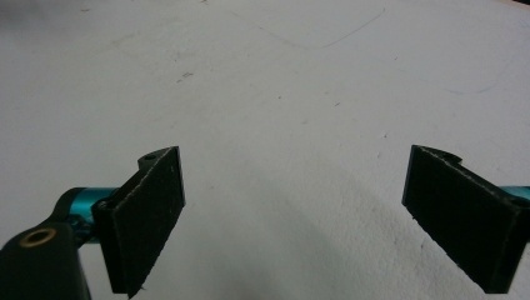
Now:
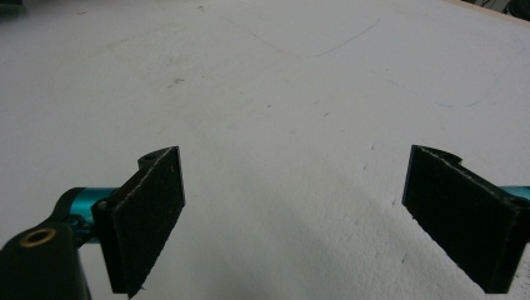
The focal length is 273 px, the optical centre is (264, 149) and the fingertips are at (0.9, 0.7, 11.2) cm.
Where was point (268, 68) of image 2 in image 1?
[276, 59]
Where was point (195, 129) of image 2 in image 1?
[207, 122]
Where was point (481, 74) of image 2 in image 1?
[491, 60]
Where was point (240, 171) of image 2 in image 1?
[253, 163]
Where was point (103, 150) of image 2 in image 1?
[113, 146]
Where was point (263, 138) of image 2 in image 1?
[275, 129]
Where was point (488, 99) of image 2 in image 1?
[498, 85]
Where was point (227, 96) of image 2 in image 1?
[237, 89]
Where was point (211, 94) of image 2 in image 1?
[221, 87]
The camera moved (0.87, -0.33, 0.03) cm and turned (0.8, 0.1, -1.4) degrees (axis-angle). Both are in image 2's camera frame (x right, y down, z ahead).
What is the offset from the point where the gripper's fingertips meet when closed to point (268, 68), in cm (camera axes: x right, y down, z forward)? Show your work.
Match in image 1: (276, 59)
Lens distortion: small
Without the rotation = (276, 59) rotated by (-0.8, -0.1, 1.4) degrees = (278, 64)
Parallax in x = 278 - 268 = 10 px
Pixels from centre = 278 - 264 = 14 px
Depth = (focal length · move right - pixels from centre · move ahead) / parallax = (273 · 0.87 - 14 · 0.03) / 10 = (237.51 - 0.42) / 10 = 237.09 / 10 = 23.7 cm
Right of the camera = (x - centre x) · depth / focal length = (268 - 264) · 23.7 / 273 = 0.3 cm
Down from the camera = (y - centre y) · depth / focal length = (68 - 149) · 23.7 / 273 = -7.0 cm
Offset = (right, down, depth) - fingertips = (0.3, -7.0, 23.7) - (0.9, 0.7, 11.2) = (-0.6, -7.7, 12.5) cm
Between the fingers? no
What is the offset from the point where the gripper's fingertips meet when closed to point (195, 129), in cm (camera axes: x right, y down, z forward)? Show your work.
Match in image 1: (207, 122)
Lens distortion: small
Without the rotation = (207, 122) rotated by (-0.8, -0.1, 1.4) degrees = (207, 124)
Parallax in x = 207 - 195 = 12 px
Pixels from centre = 207 - 264 = -57 px
Depth = (focal length · move right - pixels from centre · move ahead) / parallax = (273 · 0.87 - (-57) · 0.03) / 12 = (237.51 - (-1.71)) / 12 = 239.22 / 12 = 19.9 cm
Right of the camera = (x - centre x) · depth / focal length = (195 - 264) · 19.9 / 273 = -5.0 cm
Down from the camera = (y - centre y) · depth / focal length = (129 - 149) · 19.9 / 273 = -1.5 cm
Offset = (right, down, depth) - fingertips = (-5.0, -1.5, 19.9) - (0.9, 0.7, 11.2) = (-5.9, -2.2, 8.7) cm
Between the fingers? no
